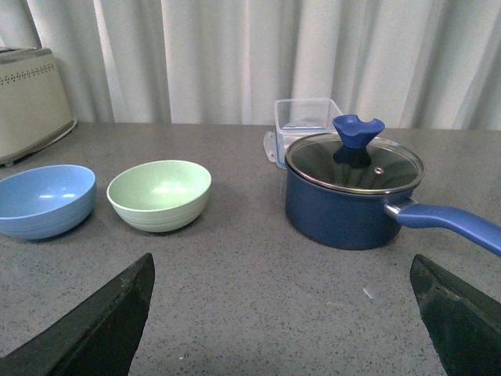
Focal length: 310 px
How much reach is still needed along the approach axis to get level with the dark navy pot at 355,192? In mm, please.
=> About 208 mm.
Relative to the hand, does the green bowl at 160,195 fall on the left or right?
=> Left.
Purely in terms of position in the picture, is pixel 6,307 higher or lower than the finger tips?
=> Lower.
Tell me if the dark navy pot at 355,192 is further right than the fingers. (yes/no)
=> Yes.
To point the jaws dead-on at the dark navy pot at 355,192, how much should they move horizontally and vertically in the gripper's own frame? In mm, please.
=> 101 mm to the right, 95 mm down.
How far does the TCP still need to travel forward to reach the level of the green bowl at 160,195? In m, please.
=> About 0.325 m.
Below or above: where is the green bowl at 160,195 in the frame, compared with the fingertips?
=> Above.
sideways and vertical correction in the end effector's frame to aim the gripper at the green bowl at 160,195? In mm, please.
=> 144 mm to the left, 169 mm down.
